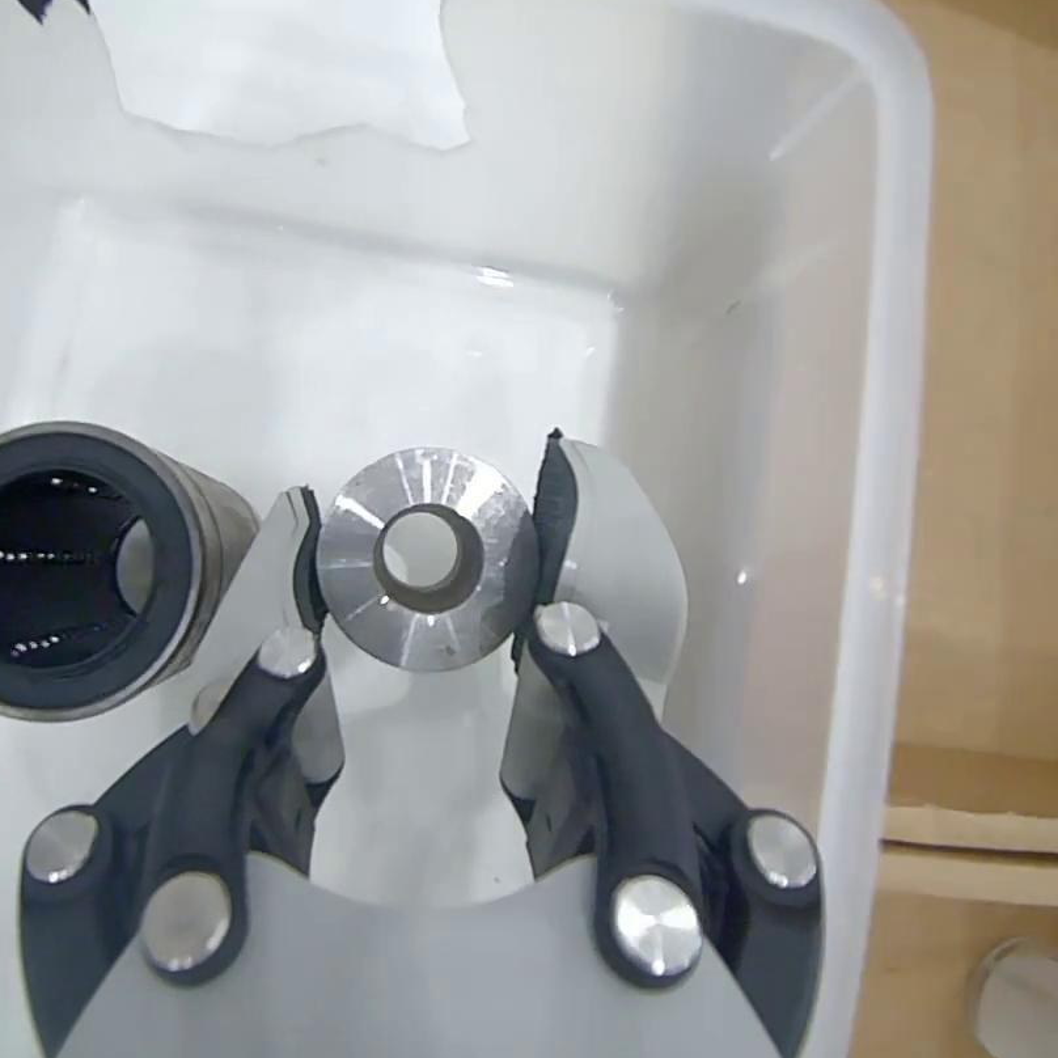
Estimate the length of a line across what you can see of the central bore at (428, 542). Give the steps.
Physical span ~ 1.9 cm
Edge pixels: (428, 504), (428, 613)
Apparent span = 613 - 504 = 109 px
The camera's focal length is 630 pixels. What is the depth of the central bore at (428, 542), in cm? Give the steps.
Depth = focal length * physical span / apparent span = 630 * 1.9 / 109 = 11.0 cm
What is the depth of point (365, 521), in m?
0.11
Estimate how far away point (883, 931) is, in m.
0.18
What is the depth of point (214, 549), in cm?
11.2
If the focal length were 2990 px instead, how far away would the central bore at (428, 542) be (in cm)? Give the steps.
Depth = focal length * physical span / apparent span = 2990 * 1.9 / 109 = 52.1 cm
